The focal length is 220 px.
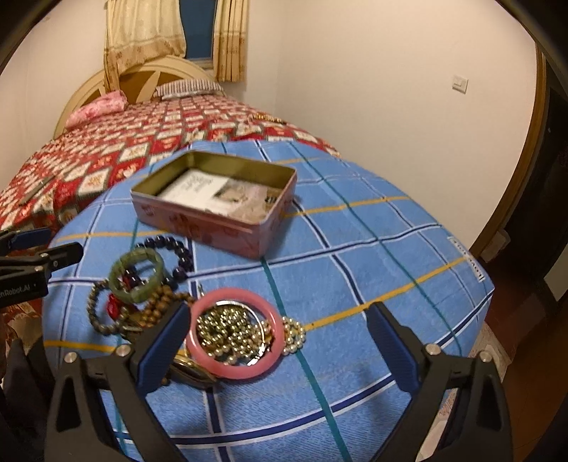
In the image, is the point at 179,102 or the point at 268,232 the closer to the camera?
the point at 268,232

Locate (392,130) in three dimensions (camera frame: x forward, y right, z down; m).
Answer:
(1.073, 0.710, -0.687)

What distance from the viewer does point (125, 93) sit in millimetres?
1332

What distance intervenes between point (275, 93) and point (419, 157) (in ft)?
6.109

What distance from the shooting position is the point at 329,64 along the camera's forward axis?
49.69 inches

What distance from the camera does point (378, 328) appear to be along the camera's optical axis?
0.092 metres

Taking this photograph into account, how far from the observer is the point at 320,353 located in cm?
15.8

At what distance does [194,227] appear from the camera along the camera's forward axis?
0.229 m

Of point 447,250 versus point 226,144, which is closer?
point 447,250

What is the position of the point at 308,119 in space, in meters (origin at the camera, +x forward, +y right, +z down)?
(1.753, 0.290, -1.128)

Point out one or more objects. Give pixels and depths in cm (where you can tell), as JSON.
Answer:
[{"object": "green jade bangle", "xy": [137, 270]}, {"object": "blue plaid cloth", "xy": [373, 256], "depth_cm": 24.3}, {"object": "dark doorway", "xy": [533, 178]}, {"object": "open pink tin", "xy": [220, 227], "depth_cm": 21.6}, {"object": "red patchwork quilt", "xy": [107, 156], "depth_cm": 42.8}, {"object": "dark purple bead bracelet", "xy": [178, 249]}]

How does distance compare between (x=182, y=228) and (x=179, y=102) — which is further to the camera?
(x=179, y=102)

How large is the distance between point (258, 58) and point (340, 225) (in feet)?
8.036

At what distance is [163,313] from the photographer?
0.493 feet

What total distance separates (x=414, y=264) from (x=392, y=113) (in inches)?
49.32

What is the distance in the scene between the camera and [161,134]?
0.531 meters

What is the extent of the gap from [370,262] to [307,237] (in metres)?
0.082

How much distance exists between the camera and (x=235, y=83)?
6.107ft
